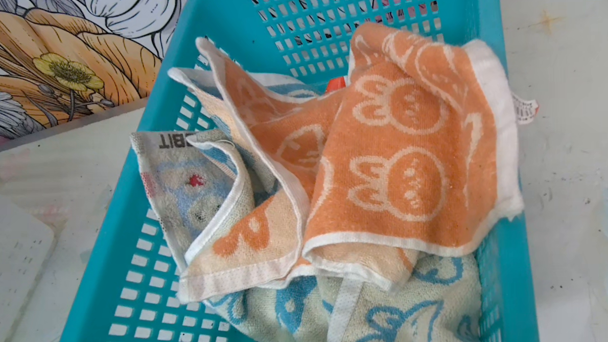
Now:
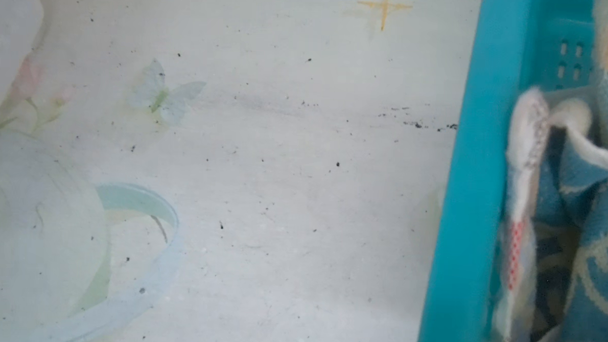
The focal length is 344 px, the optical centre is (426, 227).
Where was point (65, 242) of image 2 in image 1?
[65, 285]
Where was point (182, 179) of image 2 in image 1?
hidden
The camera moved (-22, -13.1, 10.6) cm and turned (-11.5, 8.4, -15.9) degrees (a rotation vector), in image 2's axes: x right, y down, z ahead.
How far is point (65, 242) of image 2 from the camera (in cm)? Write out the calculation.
In image 1: (65, 285)
Lens distortion: small
Corrected for the turn = (65, 285) rotated by (11.5, -8.4, 15.9) degrees = (-62, 90)
Disparity in y = 90 - 242 = -152 px
Pixels from centre = 90 - 227 = -137 px
Depth = (focal length · move down - pixels from centre · move ahead) / disparity = (344 · (-13.1) - (-137) · 10.6) / (-152) = (-4506.4 - (-1452.2)) / (-152) = -3054.2 / (-152) = 20.1 cm
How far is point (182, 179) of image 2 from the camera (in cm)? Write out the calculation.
In image 1: hidden, so can't triangulate
Depth ≈ 19.8 cm
